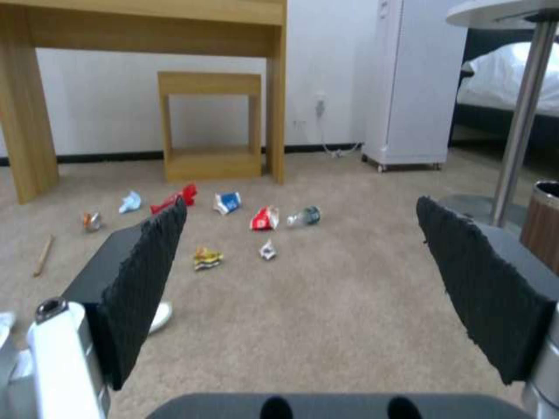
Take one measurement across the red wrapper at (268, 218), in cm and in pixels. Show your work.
True span ≈ 11.4 cm
Opposite edges: (253, 218), (278, 218)
Span in pixels = 278 − 253 = 25 px
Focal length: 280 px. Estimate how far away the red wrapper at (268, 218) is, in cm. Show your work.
Depth = focal length × true span ÷ span in pixels = 280 × 11.4 ÷ 25 = 127.7 cm
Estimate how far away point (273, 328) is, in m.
0.760
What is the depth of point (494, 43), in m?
2.386
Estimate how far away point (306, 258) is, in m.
1.045
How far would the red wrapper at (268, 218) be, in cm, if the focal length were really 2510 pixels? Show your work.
Depth = focal length × true span ÷ span in pixels = 2510 × 11.4 ÷ 25 = 1144.6 cm
